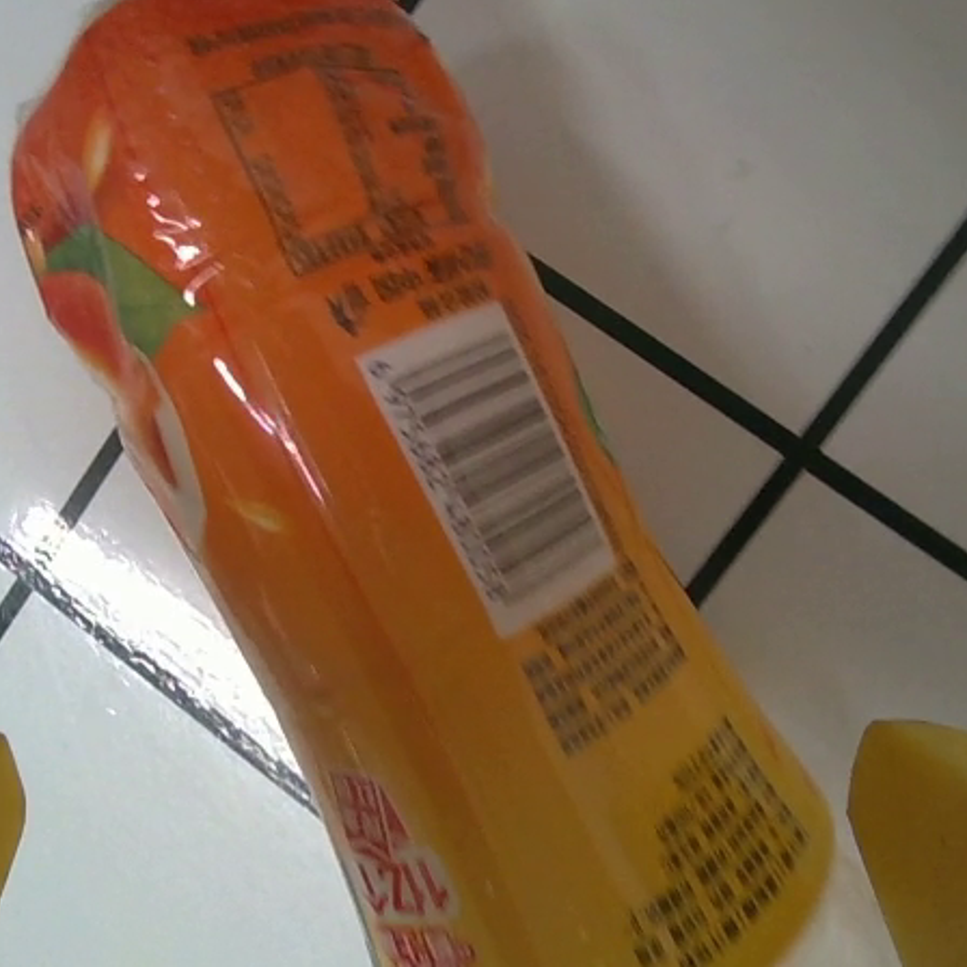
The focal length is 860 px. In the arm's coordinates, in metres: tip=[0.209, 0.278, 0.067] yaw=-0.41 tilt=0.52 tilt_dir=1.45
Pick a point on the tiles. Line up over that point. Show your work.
Tiles: at (933, 191)
Where the gripper would land: (432, 772)
Error right in the image ~ 0.074 m
Error up in the image ~ 0.077 m
Image right, in the arm's axes = (cos(yaw), sin(yaw)) = (cos(-0.41), sin(-0.41)) = (0.917, -0.399)
Image up, in the arm's axes = (-sin(yaw), cos(yaw)) = (0.399, 0.917)
Move = error right * image right + error up * image up = 0.074 * (0.917, -0.399) + 0.077 * (0.399, 0.917) = (0.099, 0.041) m
Goal = tip + move = (0.209, 0.278) + (0.099, 0.041) = (0.308, 0.319) m
Distance to move = sqrt(0.099**2 + 0.041**2) = 0.107 m
Lined up already (within 0.02 m)? 0.107 >= 0.02, so no
